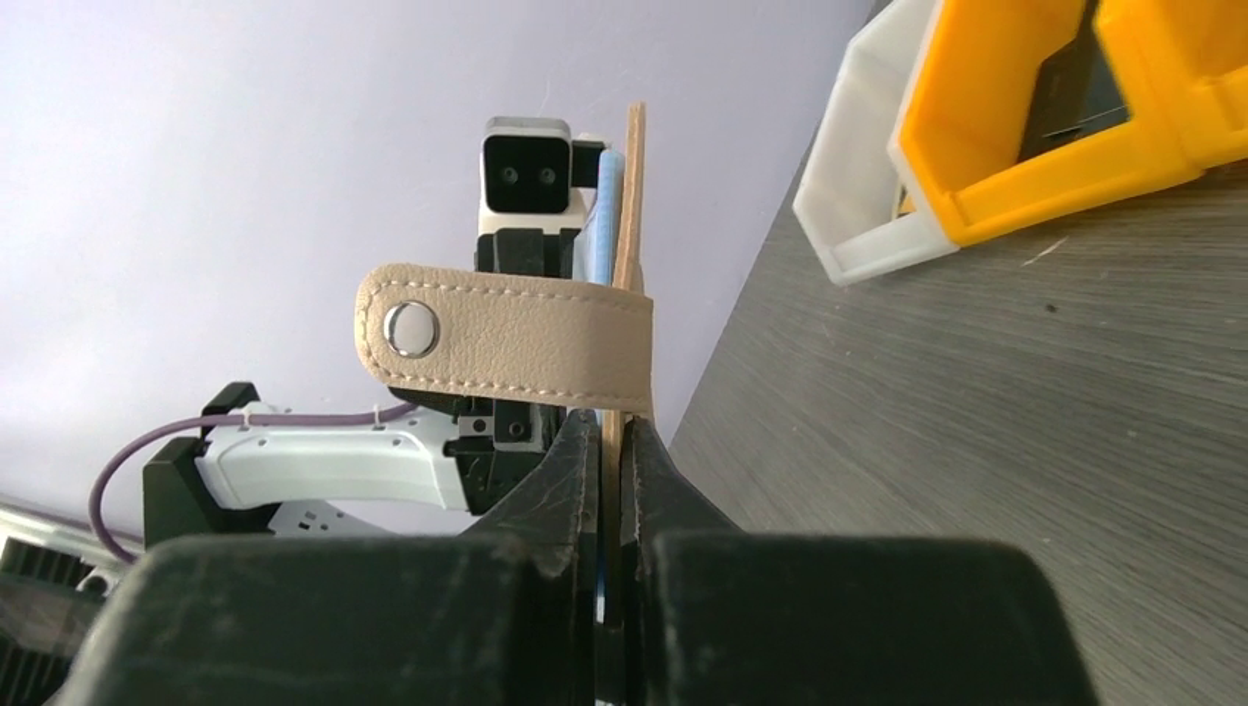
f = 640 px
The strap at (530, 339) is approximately 2.0 cm in width.
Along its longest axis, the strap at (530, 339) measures 5.0 cm.
